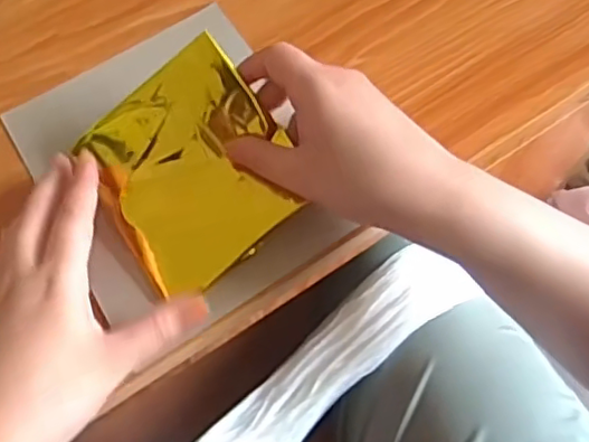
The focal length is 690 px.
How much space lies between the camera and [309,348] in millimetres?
622

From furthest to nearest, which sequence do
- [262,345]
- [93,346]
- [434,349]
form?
[262,345] > [434,349] > [93,346]

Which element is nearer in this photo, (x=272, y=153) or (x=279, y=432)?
(x=272, y=153)

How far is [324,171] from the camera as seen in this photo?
353mm

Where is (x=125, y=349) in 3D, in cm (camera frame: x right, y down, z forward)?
(-8.6, 6.4, 36.3)

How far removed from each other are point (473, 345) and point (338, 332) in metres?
0.113

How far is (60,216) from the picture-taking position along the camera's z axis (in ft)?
1.239

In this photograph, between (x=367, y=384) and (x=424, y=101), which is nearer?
(x=424, y=101)

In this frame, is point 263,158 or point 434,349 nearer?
point 263,158

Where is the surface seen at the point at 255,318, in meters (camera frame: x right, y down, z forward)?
(-0.031, 0.076, 0.570)

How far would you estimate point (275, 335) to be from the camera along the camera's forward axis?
741 millimetres

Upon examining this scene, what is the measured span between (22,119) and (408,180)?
0.841 ft

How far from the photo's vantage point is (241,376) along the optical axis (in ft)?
2.432

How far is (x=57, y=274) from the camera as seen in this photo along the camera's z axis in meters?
0.358

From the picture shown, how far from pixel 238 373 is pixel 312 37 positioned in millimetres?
397

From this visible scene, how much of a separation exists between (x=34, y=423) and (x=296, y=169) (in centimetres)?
17.9

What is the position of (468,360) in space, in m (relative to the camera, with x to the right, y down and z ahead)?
(0.139, 0.109, 0.574)

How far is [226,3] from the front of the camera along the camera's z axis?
1.553 ft

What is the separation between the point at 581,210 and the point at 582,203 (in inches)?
0.46

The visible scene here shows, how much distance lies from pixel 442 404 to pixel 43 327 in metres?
0.340

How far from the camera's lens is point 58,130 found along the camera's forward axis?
17.20 inches

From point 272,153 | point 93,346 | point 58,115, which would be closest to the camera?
point 93,346

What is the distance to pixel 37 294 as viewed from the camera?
0.351m
